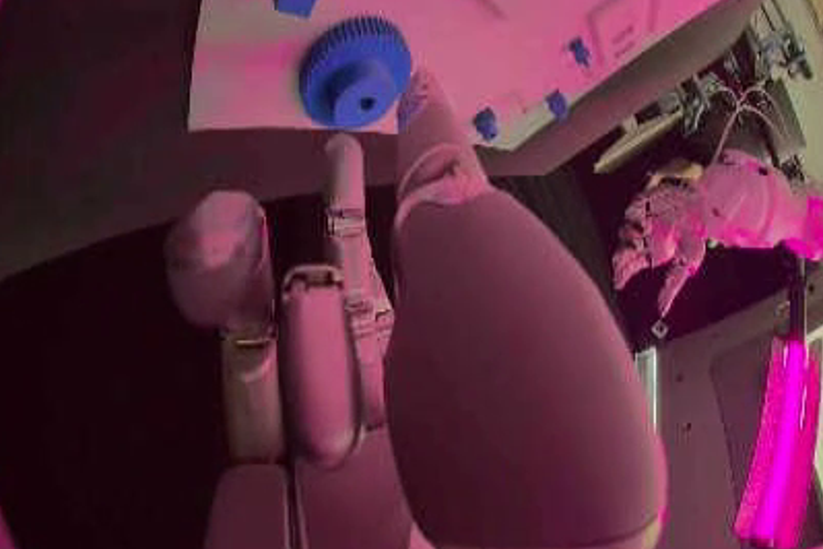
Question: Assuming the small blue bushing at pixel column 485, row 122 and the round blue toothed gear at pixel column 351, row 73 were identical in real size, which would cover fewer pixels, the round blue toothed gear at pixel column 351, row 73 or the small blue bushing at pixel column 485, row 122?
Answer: the small blue bushing

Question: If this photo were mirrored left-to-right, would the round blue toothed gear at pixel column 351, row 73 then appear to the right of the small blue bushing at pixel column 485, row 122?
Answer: yes

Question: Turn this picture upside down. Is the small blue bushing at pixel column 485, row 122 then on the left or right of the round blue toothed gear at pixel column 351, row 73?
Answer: left

